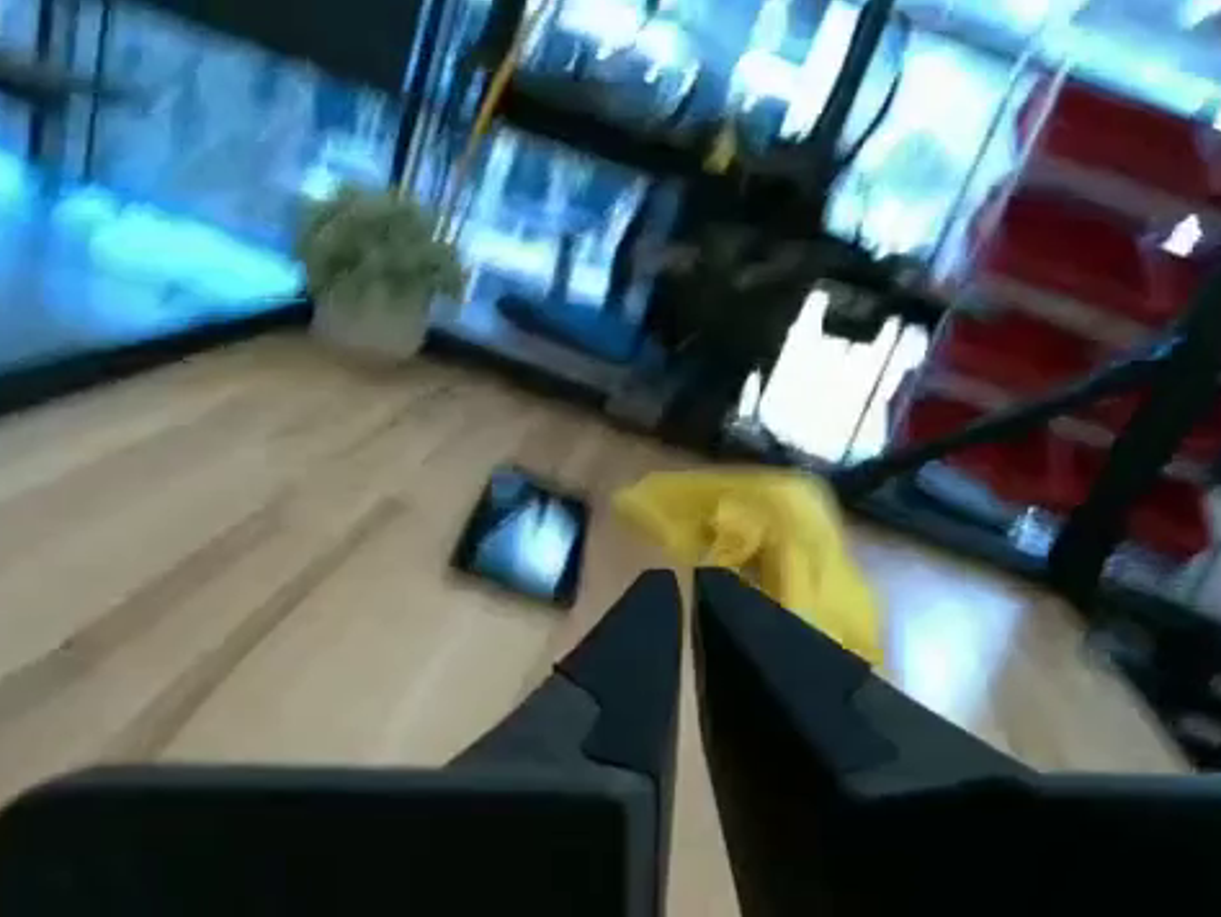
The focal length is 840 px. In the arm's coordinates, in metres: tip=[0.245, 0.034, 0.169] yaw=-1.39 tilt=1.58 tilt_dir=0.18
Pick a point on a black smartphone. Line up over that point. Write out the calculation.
Black smartphone: pixel (519, 552)
Going straight down, the gripper lands: below the image
Gap right in the image ≈ -0.010 m
Gap up in the image ≈ 0.377 m
Image right, in the arm's axes = (cos(yaw), sin(yaw)) = (cos(-1.39), sin(-1.39)) = (0.180, -0.984)
Image up, in the arm's axes = (-sin(yaw), cos(yaw)) = (0.984, 0.180)
Move = gap right × image right + gap up × image up = -0.010 × (0.180, -0.984) + 0.377 × (0.984, 0.180) = (0.369, 0.078) m
Target = tip + move = (0.245, 0.034) + (0.369, 0.078) = (0.614, 0.112) m
Distance to move = √(0.369² + 0.078²) = 0.377 m
Lined up already (within 0.02 m)? 0.377 ≥ 0.02, so no
